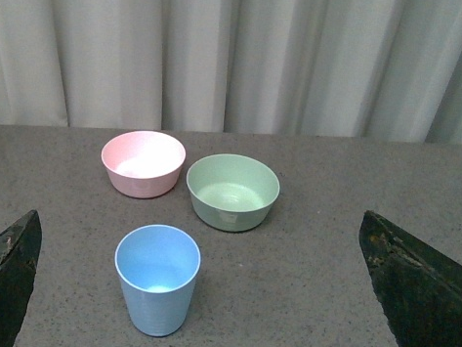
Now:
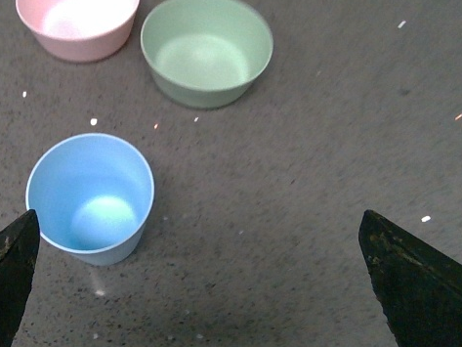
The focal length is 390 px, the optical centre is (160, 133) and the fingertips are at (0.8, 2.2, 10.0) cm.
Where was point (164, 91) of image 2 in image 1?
[202, 219]
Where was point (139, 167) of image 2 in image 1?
[190, 250]
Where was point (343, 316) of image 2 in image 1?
out of view
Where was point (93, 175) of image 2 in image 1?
[154, 262]
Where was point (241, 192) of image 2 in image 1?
[264, 290]
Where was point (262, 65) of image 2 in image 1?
[273, 198]
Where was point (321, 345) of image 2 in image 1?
out of view
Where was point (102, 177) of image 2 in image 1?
[160, 265]
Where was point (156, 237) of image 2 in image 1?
[198, 319]
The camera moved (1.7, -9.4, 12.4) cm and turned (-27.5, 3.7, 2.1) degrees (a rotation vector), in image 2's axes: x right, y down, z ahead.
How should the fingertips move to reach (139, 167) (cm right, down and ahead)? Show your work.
Match in image 1: (190, 250)
Lens distortion: small
Without the rotation = (190, 250) rotated by (27.5, -3.7, -2.1) degrees = (165, 58)
Disparity in y = 58 - 167 = -109 px
Pixels from centre = 58 - 133 = -75 px
Depth = (focal length · move down - pixels from centre · move ahead) / disparity = (390 · (-9.4) - (-75) · 12.4) / (-109) = (-3666 - (-930)) / (-109) = -2736 / (-109) = 25.1 cm
Right of the camera = (x - centre x) · depth / focal length = (139 - 160) · 25.1 / 390 = -1.4 cm
Down from the camera = (y - centre y) · depth / focal length = (167 - 133) · 25.1 / 390 = 2.2 cm
Offset = (right, down, depth) - fingertips = (-1.4, 2.2, 25.1) - (0.8, 2.2, 10.0) = (-2.2, 0.0, 15.1) cm
Between the fingers? no
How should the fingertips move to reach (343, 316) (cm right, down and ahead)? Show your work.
Match in image 1: out of view, so can't triangulate
Depth by eye ≈ 27.3 cm
Right of the camera = (x - centre x) · depth / focal length = (343 - 160) · 27.3 / 390 = 12.8 cm
Down from the camera = (y - centre y) · depth / focal length = (316 - 133) · 27.3 / 390 = 12.8 cm
Offset = (right, down, depth) - fingertips = (12.8, 12.8, 27.3) - (0.8, 2.2, 10.0) = (12.0, 10.6, 17.3) cm
Between the fingers? no
